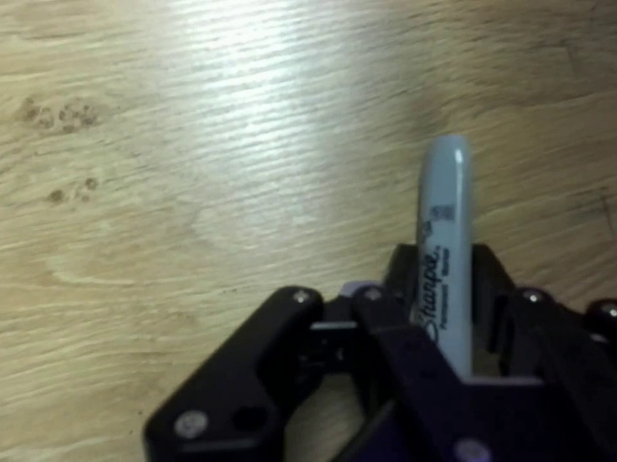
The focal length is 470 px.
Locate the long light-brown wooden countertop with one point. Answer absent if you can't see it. (121, 289)
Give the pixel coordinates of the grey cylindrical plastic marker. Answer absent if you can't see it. (449, 250)
